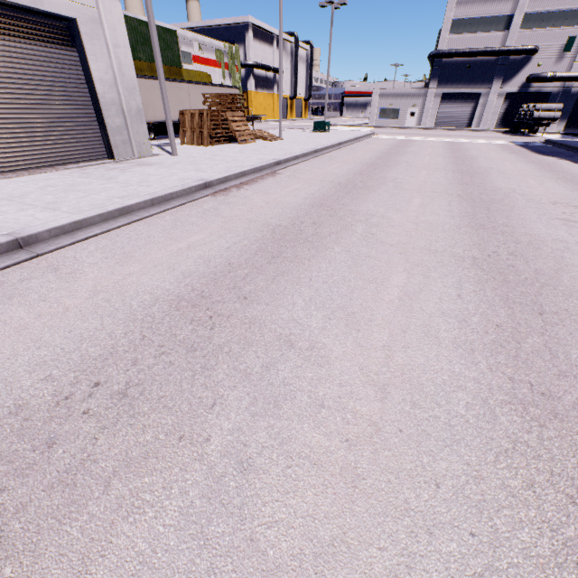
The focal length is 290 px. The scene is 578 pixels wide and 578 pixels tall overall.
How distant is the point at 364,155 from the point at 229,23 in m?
56.1

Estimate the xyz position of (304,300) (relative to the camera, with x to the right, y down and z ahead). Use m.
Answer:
(0.21, 0.15, 3.82)

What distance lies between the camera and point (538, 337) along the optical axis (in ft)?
10.7

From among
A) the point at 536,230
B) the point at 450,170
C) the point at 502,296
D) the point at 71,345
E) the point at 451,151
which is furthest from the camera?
the point at 451,151

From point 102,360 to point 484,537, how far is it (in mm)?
3303

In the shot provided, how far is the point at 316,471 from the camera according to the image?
6.59 ft

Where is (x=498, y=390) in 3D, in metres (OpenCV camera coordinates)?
(1.90, 0.92, 2.62)

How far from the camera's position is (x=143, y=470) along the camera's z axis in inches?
78.6

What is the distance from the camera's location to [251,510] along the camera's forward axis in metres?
1.81

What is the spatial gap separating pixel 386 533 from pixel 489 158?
20103 mm

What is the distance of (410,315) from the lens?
3572 millimetres

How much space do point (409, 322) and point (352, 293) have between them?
855 mm

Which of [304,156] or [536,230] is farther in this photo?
[304,156]

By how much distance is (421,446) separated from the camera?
2174 millimetres

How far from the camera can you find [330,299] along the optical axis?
3852 mm

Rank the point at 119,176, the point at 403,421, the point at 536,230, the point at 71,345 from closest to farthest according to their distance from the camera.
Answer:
the point at 403,421 → the point at 71,345 → the point at 536,230 → the point at 119,176

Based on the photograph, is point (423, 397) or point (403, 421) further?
point (423, 397)

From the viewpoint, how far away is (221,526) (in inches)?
68.5

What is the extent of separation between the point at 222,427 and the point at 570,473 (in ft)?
8.25

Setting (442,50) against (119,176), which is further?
(442,50)

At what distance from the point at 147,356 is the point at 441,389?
283cm

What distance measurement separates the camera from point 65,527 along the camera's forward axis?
172 centimetres

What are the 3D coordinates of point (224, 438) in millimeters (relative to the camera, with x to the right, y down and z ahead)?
(-492, 1139, 2203)
